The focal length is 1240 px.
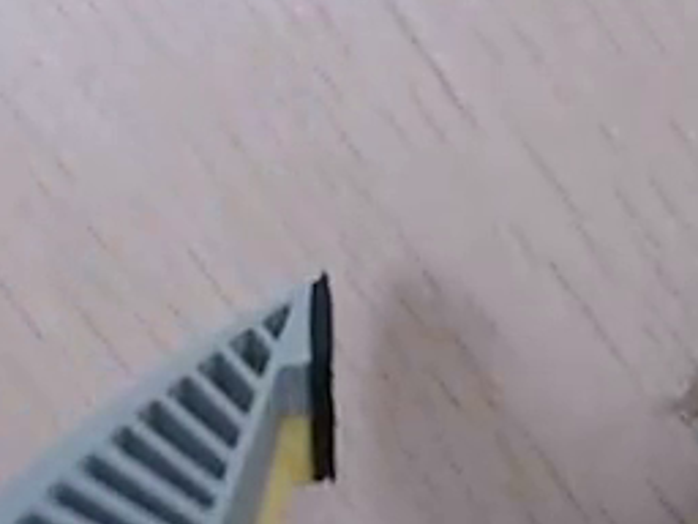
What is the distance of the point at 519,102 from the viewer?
0.120 m

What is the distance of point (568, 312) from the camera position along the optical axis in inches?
4.92

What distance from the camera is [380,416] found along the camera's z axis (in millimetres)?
132

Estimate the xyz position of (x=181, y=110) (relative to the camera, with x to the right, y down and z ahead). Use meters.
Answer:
(-0.017, -0.016, 0.127)

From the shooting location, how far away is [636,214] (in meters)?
0.121

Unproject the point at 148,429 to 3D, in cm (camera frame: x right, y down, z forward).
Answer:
(-1.6, 1.3, 10.1)

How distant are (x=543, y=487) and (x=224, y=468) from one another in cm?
4.2

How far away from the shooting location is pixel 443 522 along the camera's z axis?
133mm

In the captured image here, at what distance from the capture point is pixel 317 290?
4.68 inches

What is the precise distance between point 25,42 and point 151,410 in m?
0.046

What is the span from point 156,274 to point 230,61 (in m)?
0.024

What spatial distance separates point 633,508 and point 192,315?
5.0 cm

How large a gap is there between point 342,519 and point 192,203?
0.037 meters

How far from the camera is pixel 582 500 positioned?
0.426 feet

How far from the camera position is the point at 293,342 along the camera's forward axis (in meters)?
0.111

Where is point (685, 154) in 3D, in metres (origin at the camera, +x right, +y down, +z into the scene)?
(0.033, -0.010, 0.119)

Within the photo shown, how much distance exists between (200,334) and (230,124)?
0.023 meters

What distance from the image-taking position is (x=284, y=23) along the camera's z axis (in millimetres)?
123
